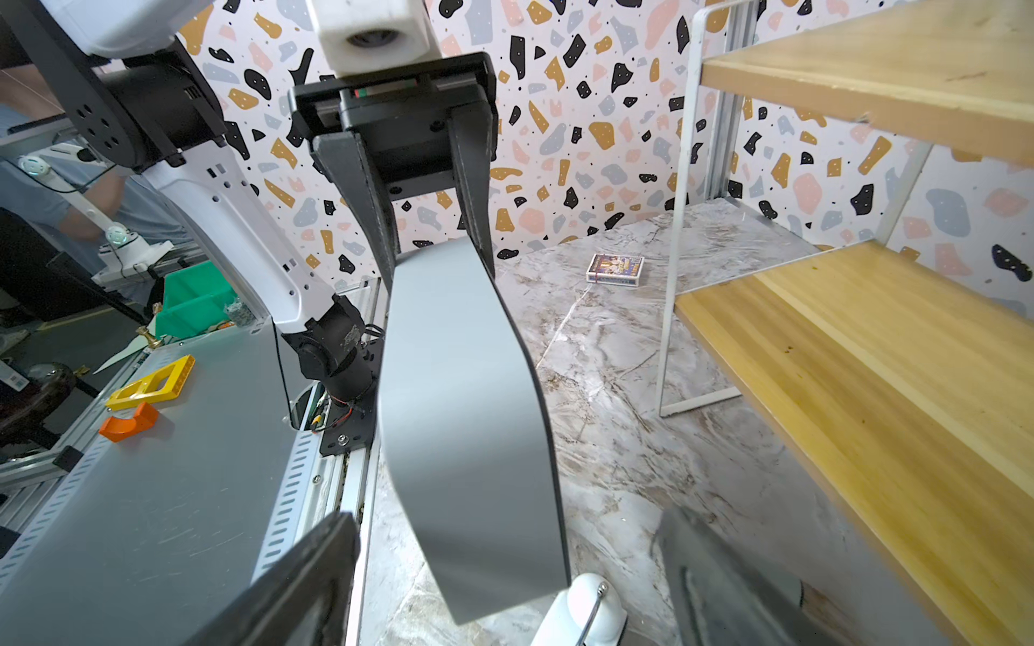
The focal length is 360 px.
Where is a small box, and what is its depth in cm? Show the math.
Position in the image: (615, 270)
Endpoints: (590, 266), (641, 272)
Size in the image = sqrt((641 - 590)**2 + (272 - 266)**2) = 51 px
Physical size ~ 8.7 cm
Distance from the camera = focal length * physical size / size in the image = 360 * 8.7 / 51 = 61.4 cm
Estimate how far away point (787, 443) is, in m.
0.229
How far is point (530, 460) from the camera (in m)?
0.093
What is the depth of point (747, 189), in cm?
73.6
